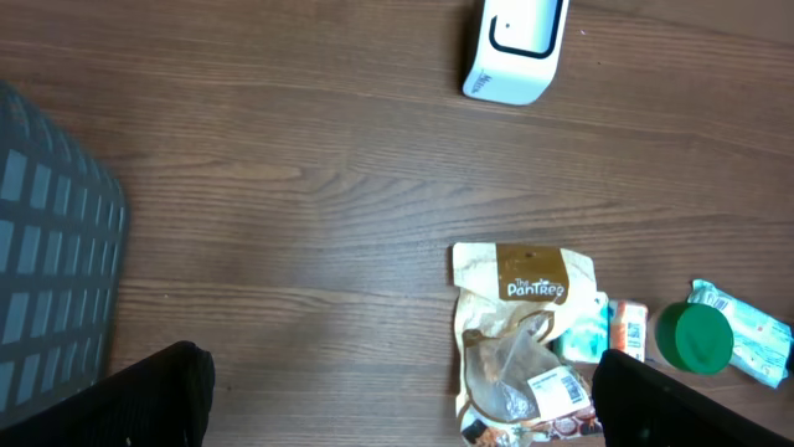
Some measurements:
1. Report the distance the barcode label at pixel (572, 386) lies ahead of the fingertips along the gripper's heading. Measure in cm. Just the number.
19.9
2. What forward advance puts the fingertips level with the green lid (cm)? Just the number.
22.8
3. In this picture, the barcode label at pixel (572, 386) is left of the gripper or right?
right
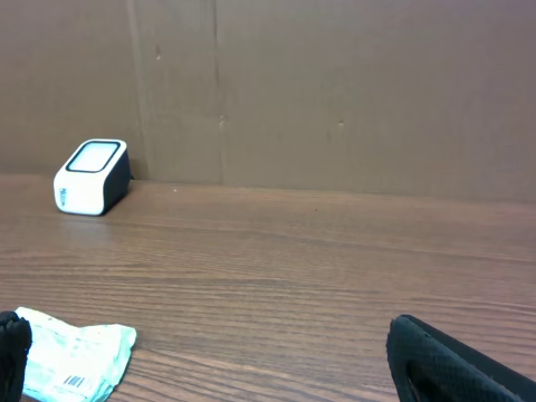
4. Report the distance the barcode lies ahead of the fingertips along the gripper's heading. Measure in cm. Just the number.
12.3
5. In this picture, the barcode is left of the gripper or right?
left
